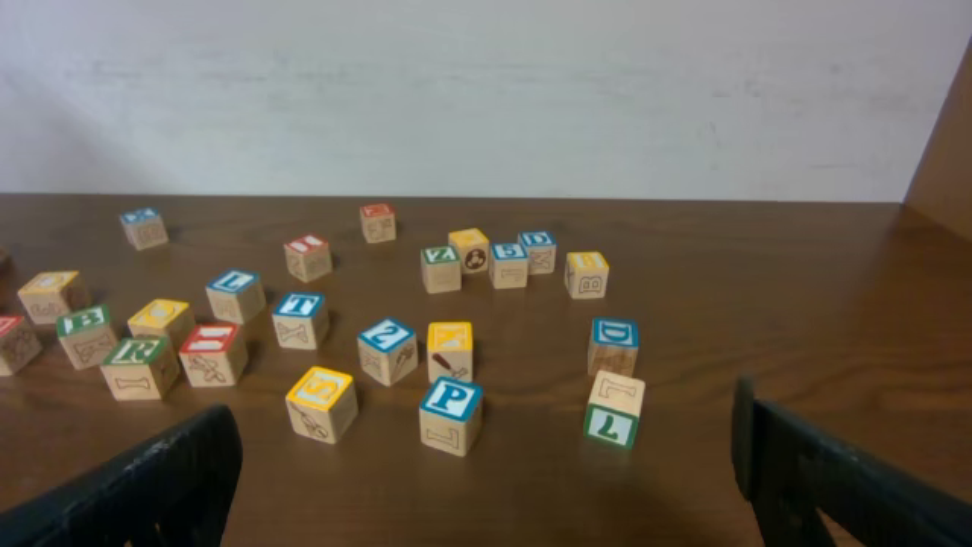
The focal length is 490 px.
Prompt: The yellow-faced cube located at (585, 272): how wide?
Response: 3.5 centimetres

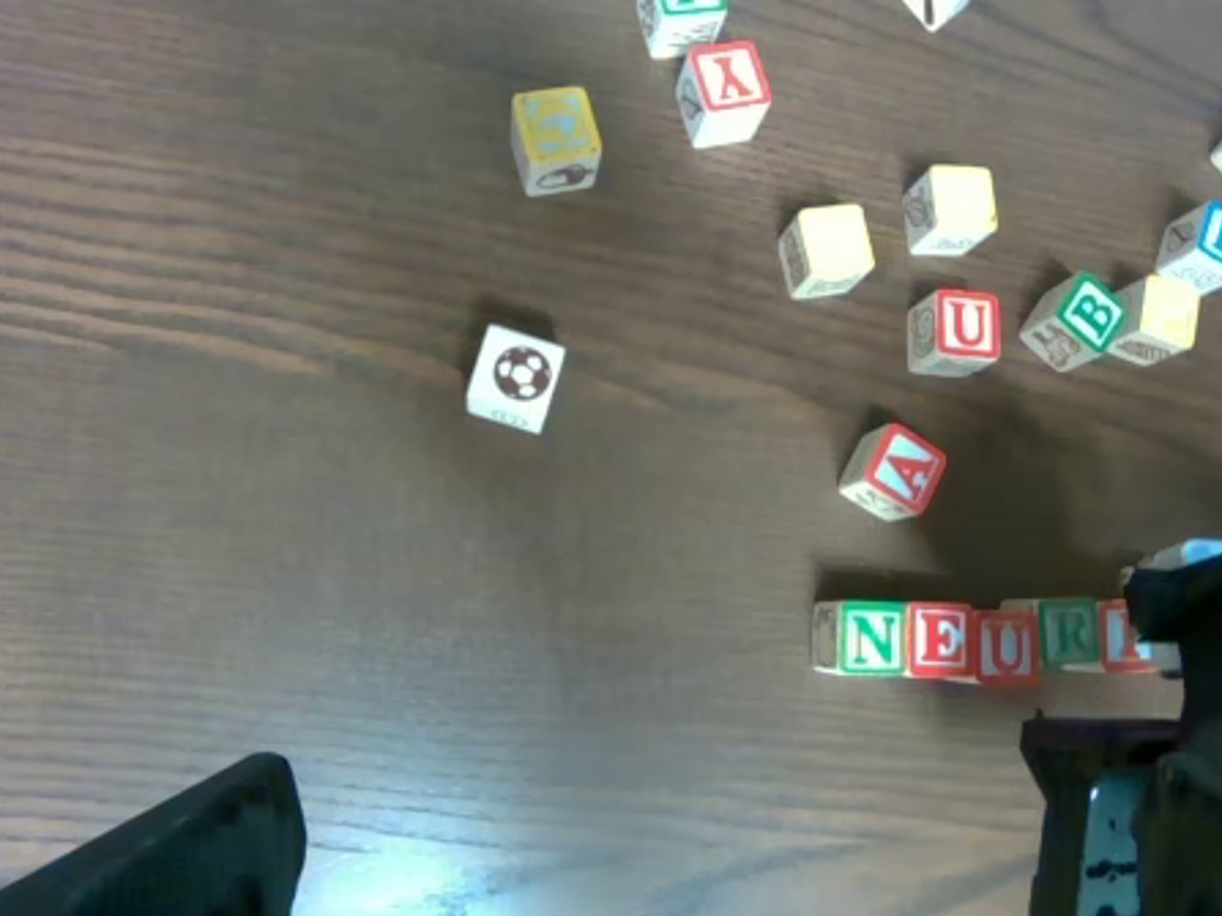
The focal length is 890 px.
Prompt: The red-faced cube located at (958, 315): how wide?
Response: 3.9 centimetres

